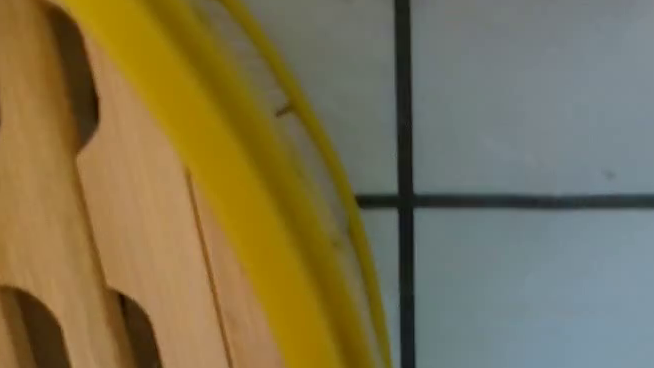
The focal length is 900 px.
Question: I want to know how far the spot at (631, 46) is from the camera. Give it in centimetres.
Answer: around 13.4 centimetres

Question: Estimate the camera's range to the spot at (386, 245). Give it in centimetres.
Answer: around 14.2 centimetres

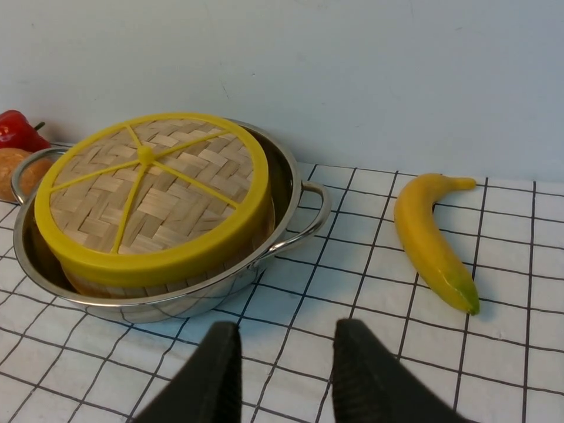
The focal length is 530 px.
Question: I want to know how far the spot at (562, 233) is from the camera. Give it in centimetres.
Answer: around 52.5 centimetres

Question: Estimate the camera's range to the spot at (467, 235). Give it in centimetres.
Answer: around 53.5 centimetres

